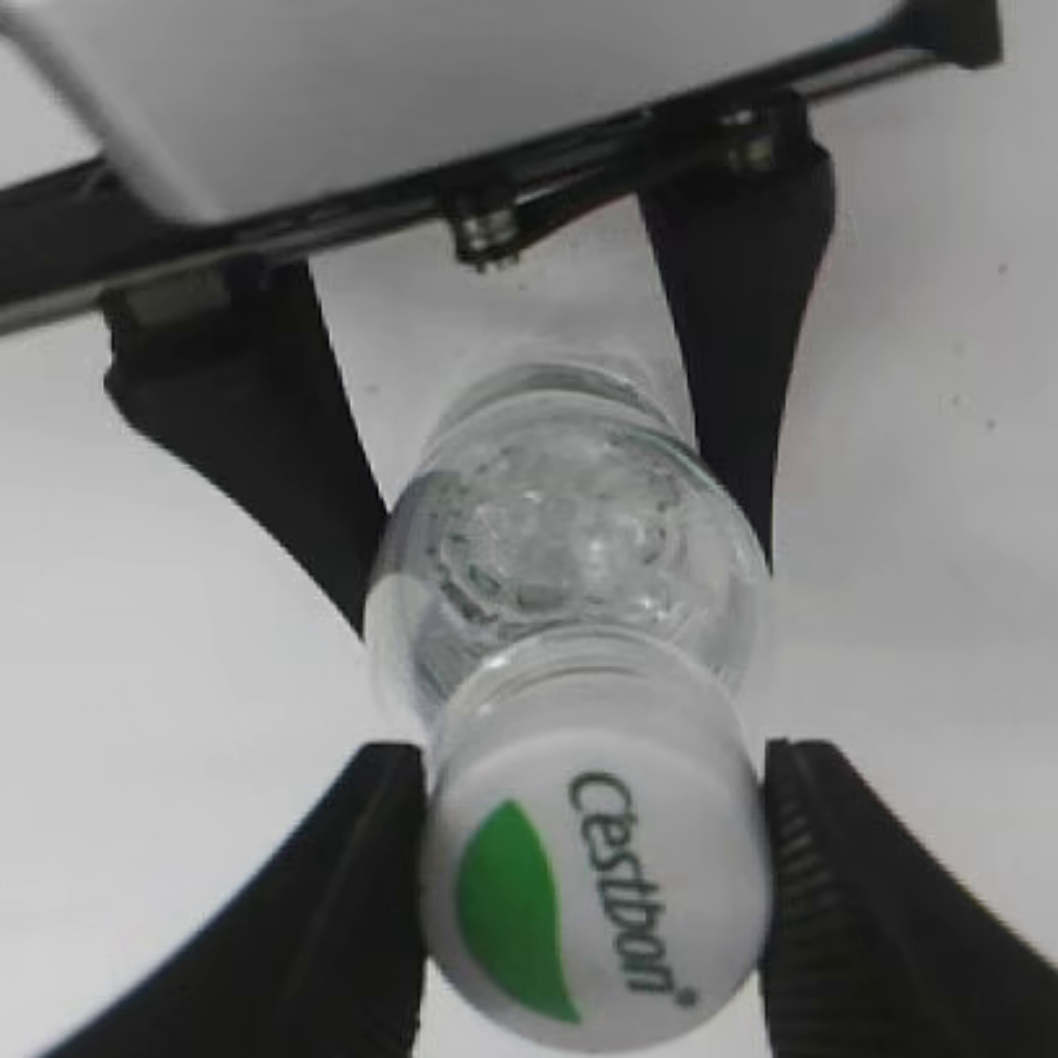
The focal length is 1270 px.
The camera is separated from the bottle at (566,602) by 16 cm.
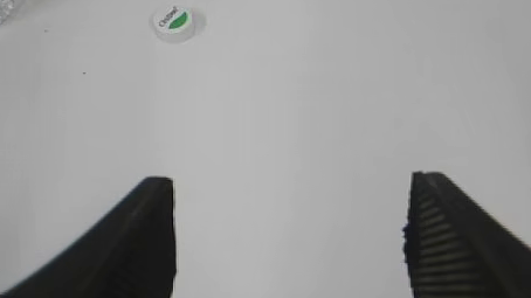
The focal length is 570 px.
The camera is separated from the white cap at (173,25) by 45 cm.
